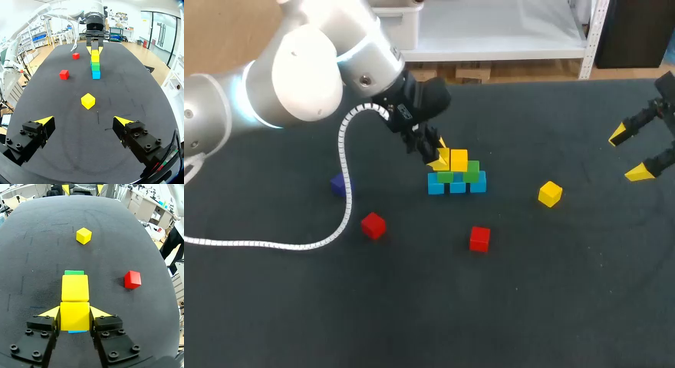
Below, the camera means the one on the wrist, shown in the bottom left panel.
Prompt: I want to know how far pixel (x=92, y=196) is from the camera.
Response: 18.7 in

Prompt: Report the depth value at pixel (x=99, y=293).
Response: 8.1 in

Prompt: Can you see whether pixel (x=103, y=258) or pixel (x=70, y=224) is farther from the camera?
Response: Pixel (x=70, y=224)

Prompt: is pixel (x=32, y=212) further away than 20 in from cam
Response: No

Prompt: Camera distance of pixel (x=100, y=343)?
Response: 2.4 in

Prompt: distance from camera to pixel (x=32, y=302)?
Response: 6.6 in

